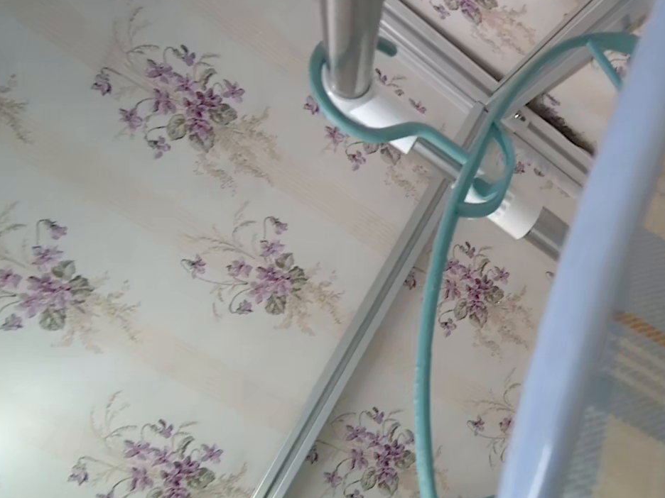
Prompt: What's the length of the vector from pixel <58, 79> to pixel <520, 49>? (Unit: cm) Reply in plain English.
Response: roughly 48.3 centimetres

Prompt: Measured from the camera, is pixel <520, 49> farther than pixel <259, 351>? Reply YES or NO.
Response: NO

Prompt: Guess how far pixel <58, 79> is from the lens. (Unit: cm) Reply in plain English.
Response: Roughly 59.8 centimetres.

Prompt: Between pixel <132, 352> and pixel <381, 440>, what's the distance? (Unit: cm) Reply in plain English.
Response: 29.2 centimetres or so.

Prompt: How far is pixel <132, 352> from where the picture was taken? (Unit: cm) Reply in plain English.
Response: It's 60.1 centimetres away.

Prompt: How much is the distance from pixel <141, 118> to pixel <435, 86>? (Unit: cm) Reply in plain English.
Response: Somewhere around 32.7 centimetres.

Prompt: Tell me if pixel <381, 440> is beyond 90 centimetres from the camera. Reply YES or NO.
Response: NO

